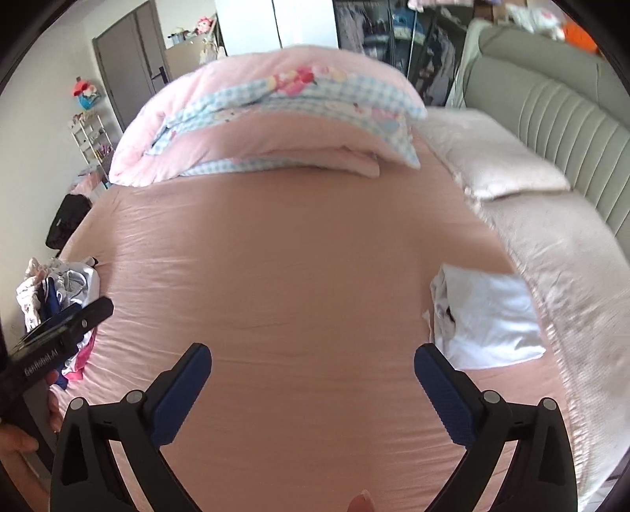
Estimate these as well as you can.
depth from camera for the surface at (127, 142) 489 mm
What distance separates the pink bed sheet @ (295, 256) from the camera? 435 mm
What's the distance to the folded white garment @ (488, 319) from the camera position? 276 mm
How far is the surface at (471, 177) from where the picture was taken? 489 mm
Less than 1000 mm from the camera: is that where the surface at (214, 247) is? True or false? true
